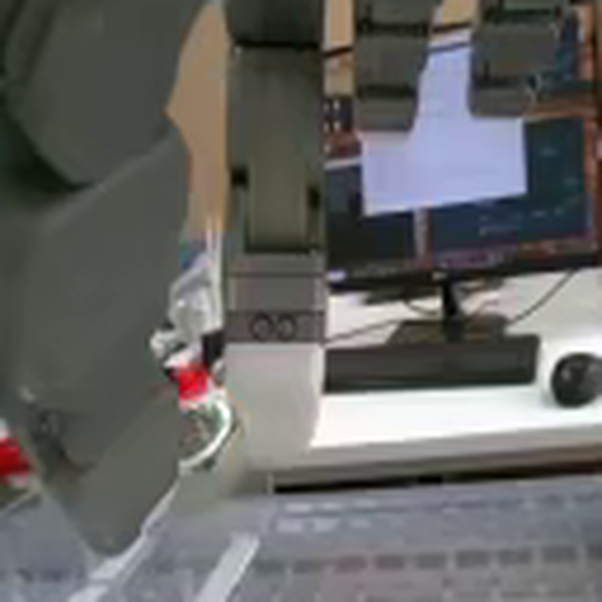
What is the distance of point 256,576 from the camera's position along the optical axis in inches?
15.10

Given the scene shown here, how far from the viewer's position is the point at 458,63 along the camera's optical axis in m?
1.05

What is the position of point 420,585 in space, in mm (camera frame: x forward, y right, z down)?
(342, 65, 117)

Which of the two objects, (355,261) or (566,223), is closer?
(566,223)

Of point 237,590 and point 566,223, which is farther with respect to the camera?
point 566,223

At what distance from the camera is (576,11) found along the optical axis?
97.8cm

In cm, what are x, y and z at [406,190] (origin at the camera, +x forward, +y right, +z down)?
(108.8, 18.1, -14.0)

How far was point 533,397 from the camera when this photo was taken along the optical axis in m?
0.77

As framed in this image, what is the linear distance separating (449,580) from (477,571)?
17 millimetres

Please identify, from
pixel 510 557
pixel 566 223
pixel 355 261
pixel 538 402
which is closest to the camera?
pixel 510 557

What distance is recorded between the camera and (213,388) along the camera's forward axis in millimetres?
1068

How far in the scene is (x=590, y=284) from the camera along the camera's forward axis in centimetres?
127.6

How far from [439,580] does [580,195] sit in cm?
76.9

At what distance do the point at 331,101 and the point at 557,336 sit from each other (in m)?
0.49

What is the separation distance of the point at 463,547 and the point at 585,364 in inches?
17.57

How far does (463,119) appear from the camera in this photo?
1.05m

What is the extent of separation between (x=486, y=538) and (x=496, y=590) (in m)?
0.05

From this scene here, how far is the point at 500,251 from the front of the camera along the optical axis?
1.02m

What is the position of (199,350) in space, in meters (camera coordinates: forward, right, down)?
(1.216, -0.183, 0.070)

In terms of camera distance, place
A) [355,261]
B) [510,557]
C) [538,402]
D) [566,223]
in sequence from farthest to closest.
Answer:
1. [355,261]
2. [566,223]
3. [538,402]
4. [510,557]

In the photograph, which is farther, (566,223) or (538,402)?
(566,223)

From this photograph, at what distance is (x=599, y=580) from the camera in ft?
1.03

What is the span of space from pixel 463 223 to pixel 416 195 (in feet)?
0.29
